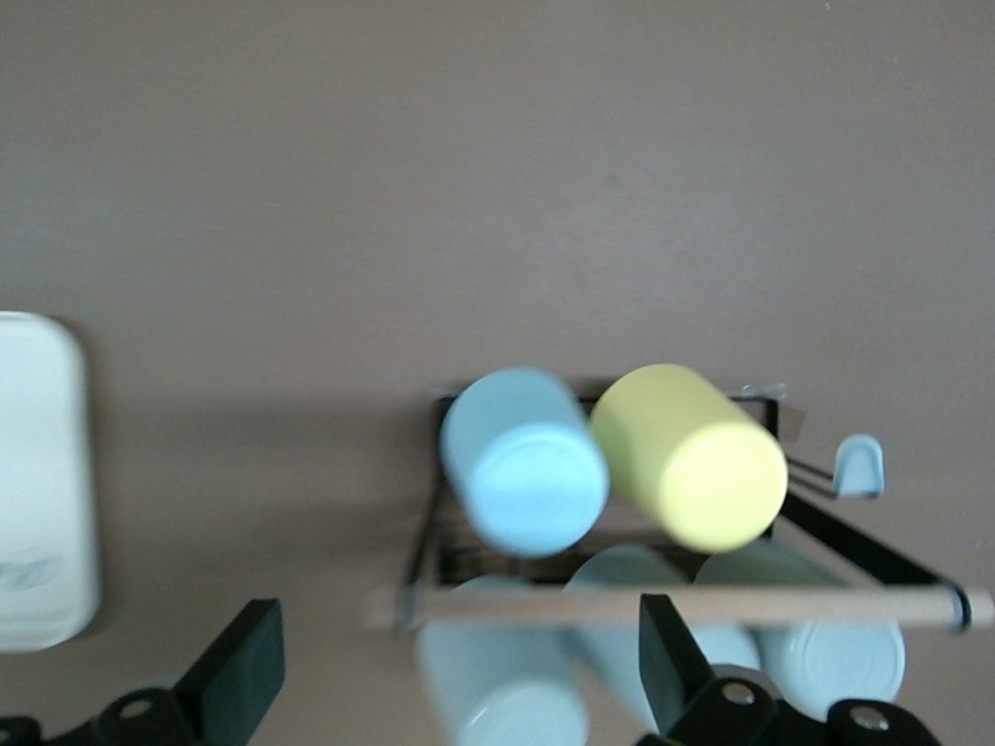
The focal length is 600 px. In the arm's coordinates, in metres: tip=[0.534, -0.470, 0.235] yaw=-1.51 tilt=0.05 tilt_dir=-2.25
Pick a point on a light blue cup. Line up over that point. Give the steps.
Light blue cup: pixel (526, 470)
Spot straight below the gripper: (469, 511)
Error right in the picture ≈ 0.024 m
Error up in the picture ≈ 0.017 m
Picture right, in the arm's axes = (cos(yaw), sin(yaw)) = (cos(-1.51), sin(-1.51)) = (0.061, -0.998)
Picture up, in the arm's axes = (-sin(yaw), cos(yaw)) = (0.998, 0.061)
Move = error right × picture right + error up × picture up = 0.024 × (0.061, -0.998) + 0.017 × (0.998, 0.061) = (0.018, -0.023) m
New position = tip + move = (0.534, -0.470) + (0.018, -0.023) = (0.552, -0.493) m
Distance to move = √(0.018² + (-0.023)²) = 0.029 m
Lined up to begin with (within 0.02 m)? 0.029 ≥ 0.02, so no
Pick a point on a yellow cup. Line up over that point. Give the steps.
Yellow cup: pixel (692, 459)
Spot straight below the gripper: (469, 511)
Error right in the picture ≈ 0.089 m
Error up in the picture ≈ 0.020 m
Picture right, in the arm's axes = (cos(yaw), sin(yaw)) = (cos(-1.51), sin(-1.51)) = (0.061, -0.998)
Picture up, in the arm's axes = (-sin(yaw), cos(yaw)) = (0.998, 0.061)
Move = error right × picture right + error up × picture up = 0.089 × (0.061, -0.998) + 0.020 × (0.998, 0.061) = (0.025, -0.088) m
New position = tip + move = (0.534, -0.470) + (0.025, -0.088) = (0.559, -0.558) m
Distance to move = √(0.025² + (-0.088)²) = 0.091 m
Lined up to begin with (within 0.02 m)? 0.091 ≥ 0.02, so no
